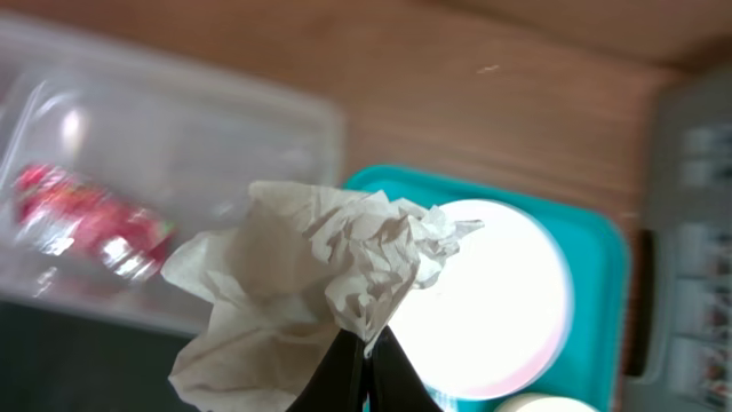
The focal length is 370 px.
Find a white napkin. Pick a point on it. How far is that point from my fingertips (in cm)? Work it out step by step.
Where the fingertips would meet: pixel (363, 338), depth ~ 9.5 cm
White napkin: pixel (311, 272), depth ~ 11.0 cm
Ahead = object depth - fingertip depth = 11.0 - 9.5 = 1.5 cm
Right of the fingertips ~ -1.5 cm
Down from the fingertips ~ -1.4 cm
Total distance = sqrt(ahead**2 + right**2 + down**2) = sqrt(1.5**2 + (-1.5)**2 + (-1.4)**2) = 2.5 cm
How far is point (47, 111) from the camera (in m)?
0.361
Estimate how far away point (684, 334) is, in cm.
33.2
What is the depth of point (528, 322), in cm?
36.3
